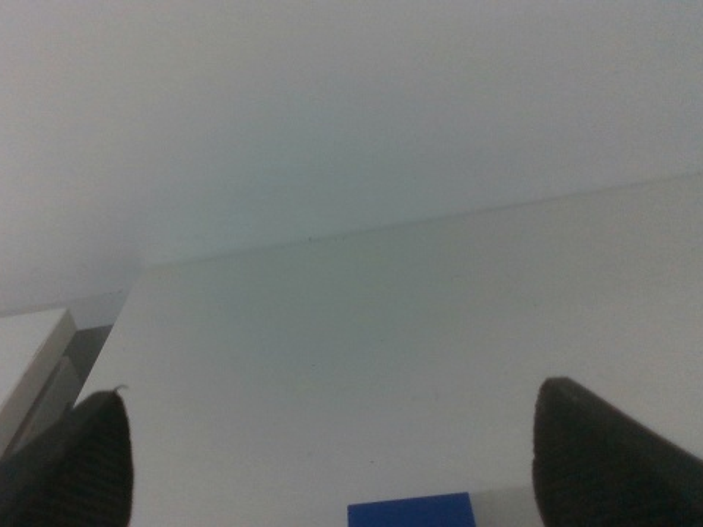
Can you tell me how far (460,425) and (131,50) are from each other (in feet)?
1.332

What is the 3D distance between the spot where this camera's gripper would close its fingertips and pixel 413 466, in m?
0.265

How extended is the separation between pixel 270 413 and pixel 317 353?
6.5 centimetres

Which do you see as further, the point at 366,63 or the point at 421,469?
the point at 366,63

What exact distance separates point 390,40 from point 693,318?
0.312 m

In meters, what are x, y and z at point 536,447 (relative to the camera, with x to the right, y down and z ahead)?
(0.033, 0.033, 0.120)

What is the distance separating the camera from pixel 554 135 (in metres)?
0.600

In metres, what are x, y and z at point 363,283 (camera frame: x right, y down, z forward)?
(0.010, 0.017, 0.556)

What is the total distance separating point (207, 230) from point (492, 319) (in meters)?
0.298

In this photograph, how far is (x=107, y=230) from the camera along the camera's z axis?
2.082 feet

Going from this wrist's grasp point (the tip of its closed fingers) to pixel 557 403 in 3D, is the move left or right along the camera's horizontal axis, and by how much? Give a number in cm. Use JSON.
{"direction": "right", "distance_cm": 3.6}

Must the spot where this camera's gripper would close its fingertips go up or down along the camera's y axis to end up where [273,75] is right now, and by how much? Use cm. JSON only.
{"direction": "up", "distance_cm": 19.1}

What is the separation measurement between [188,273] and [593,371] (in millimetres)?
382

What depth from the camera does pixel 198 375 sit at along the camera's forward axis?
1.567 ft

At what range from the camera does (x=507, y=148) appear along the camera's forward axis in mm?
605

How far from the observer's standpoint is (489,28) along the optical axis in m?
0.554

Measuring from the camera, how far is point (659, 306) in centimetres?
45.6

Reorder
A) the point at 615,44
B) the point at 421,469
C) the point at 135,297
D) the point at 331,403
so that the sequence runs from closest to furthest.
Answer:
the point at 421,469 < the point at 331,403 < the point at 615,44 < the point at 135,297

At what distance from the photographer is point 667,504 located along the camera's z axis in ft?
0.267

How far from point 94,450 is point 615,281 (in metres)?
0.457

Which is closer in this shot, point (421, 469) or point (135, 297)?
point (421, 469)

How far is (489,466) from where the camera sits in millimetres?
359

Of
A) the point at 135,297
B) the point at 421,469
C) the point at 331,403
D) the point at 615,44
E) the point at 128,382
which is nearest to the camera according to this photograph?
the point at 421,469

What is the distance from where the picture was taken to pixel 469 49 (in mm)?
562

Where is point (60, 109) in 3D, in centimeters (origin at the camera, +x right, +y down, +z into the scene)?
(-25.7, -13.7, 57.7)

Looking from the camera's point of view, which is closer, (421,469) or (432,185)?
(421,469)

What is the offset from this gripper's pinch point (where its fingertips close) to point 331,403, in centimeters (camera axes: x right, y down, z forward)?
(-1.0, 6.1, 30.8)
